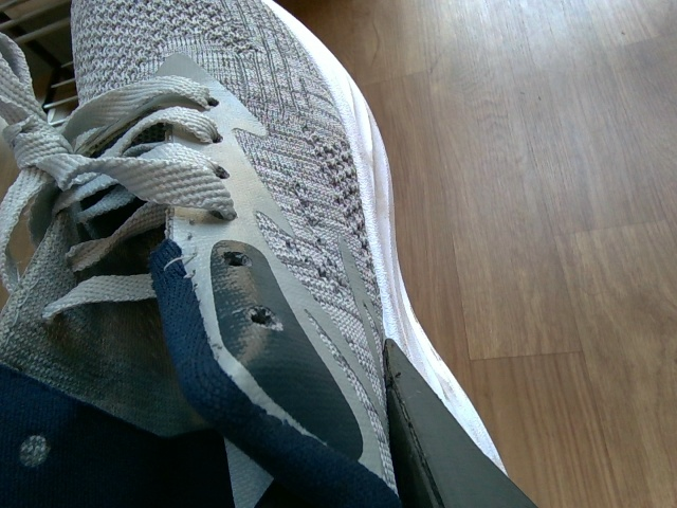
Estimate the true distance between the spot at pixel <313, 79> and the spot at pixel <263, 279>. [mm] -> 82 millimeters
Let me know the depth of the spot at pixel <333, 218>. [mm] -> 100 millimeters
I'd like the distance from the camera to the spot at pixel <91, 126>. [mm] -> 100 millimeters
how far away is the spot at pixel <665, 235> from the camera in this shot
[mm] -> 445 millimeters
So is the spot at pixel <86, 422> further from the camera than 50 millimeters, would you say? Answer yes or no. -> yes
